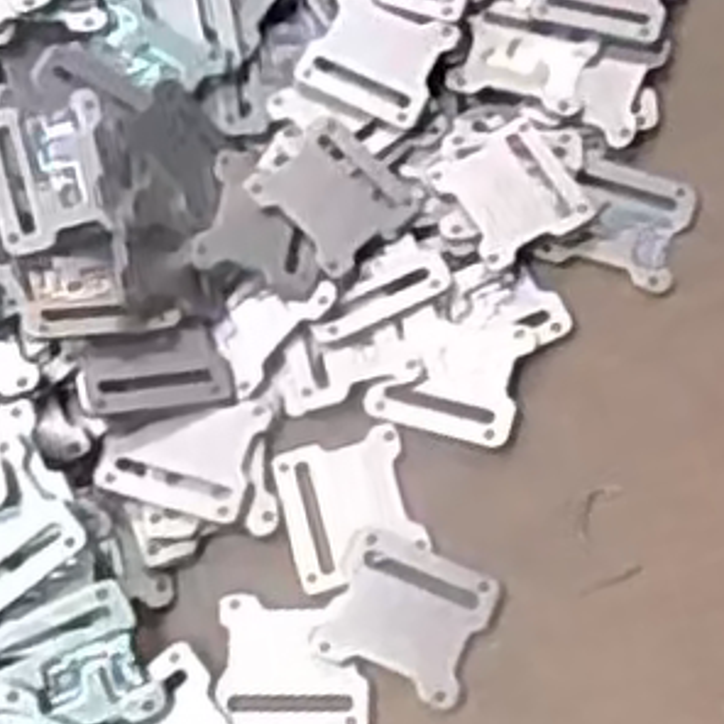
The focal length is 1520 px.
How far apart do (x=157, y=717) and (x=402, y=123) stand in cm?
22.3

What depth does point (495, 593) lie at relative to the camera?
493 millimetres

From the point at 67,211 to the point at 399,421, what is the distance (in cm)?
13.5

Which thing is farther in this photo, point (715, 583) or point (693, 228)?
point (693, 228)

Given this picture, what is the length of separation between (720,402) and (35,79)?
0.268 meters

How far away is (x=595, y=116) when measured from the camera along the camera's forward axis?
1.819 feet

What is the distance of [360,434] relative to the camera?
52.0cm

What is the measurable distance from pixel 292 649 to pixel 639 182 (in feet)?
0.673

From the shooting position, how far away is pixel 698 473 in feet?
1.653

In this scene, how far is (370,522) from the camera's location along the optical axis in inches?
19.96

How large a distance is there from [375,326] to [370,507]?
6.3cm

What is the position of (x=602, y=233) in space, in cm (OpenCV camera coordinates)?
(8.6, -4.6, 53.8)

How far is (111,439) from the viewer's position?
51.1cm

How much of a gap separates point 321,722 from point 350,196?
18.1 centimetres

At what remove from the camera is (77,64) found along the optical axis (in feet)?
1.809

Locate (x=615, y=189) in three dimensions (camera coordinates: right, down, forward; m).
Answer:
(0.092, -0.062, 0.544)

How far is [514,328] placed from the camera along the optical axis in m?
0.523

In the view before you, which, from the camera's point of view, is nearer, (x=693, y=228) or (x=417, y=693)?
(x=417, y=693)

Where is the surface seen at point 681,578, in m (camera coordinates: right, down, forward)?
(0.103, 0.069, 0.491)

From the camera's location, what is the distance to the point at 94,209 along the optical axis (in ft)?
1.717
